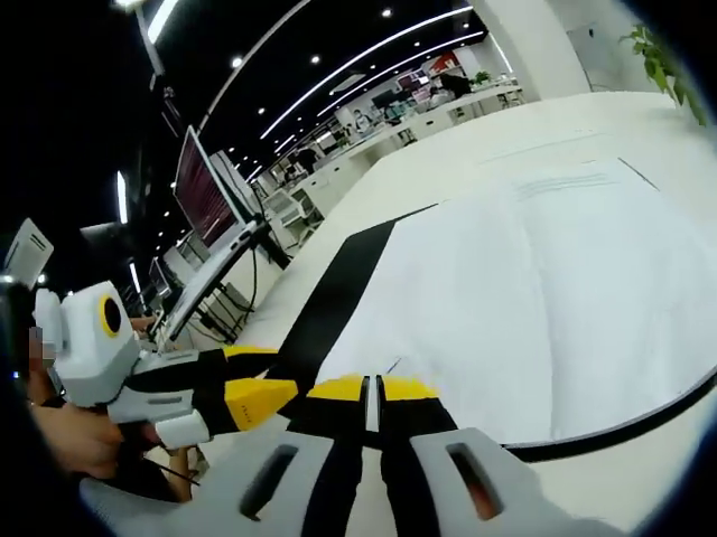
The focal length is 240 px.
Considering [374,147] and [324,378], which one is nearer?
[324,378]

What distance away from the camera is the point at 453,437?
0.055 m

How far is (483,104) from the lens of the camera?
125.48 inches

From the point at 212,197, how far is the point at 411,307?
16.97 inches

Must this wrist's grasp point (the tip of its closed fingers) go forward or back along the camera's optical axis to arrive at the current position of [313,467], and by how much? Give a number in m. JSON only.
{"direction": "back", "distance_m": 0.081}

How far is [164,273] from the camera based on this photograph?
3.030ft

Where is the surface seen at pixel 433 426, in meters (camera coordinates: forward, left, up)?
(0.064, -0.021, -0.050)

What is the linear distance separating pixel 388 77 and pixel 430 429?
7.051 metres

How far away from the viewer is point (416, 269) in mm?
243

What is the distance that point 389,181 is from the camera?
0.590 meters

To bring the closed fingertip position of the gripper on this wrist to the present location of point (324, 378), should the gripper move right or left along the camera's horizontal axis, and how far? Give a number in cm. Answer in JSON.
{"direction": "left", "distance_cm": 4.4}

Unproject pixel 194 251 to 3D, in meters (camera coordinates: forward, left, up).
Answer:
(4.460, 4.071, 0.559)

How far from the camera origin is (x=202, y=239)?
0.576 metres

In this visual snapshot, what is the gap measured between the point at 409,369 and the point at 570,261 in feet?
0.482

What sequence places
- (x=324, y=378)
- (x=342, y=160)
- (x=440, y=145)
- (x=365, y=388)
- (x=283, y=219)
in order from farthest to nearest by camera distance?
(x=283, y=219), (x=342, y=160), (x=440, y=145), (x=324, y=378), (x=365, y=388)

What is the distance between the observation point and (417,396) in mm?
85

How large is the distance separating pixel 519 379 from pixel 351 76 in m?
6.592

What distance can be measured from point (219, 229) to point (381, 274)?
0.409m

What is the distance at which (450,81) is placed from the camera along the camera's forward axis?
9.203ft

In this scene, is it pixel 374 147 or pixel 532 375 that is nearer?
pixel 532 375

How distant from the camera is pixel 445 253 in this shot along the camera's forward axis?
0.766 feet

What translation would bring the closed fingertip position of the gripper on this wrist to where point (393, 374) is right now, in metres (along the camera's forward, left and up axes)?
(0.037, -0.015, -0.011)

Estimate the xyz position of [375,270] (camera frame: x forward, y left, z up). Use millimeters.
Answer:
(293, -10, 6)

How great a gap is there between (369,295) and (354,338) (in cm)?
5.6

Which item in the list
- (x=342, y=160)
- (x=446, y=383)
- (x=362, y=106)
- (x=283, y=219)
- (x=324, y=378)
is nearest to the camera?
(x=446, y=383)

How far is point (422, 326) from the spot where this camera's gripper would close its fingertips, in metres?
0.071

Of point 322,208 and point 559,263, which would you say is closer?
point 559,263
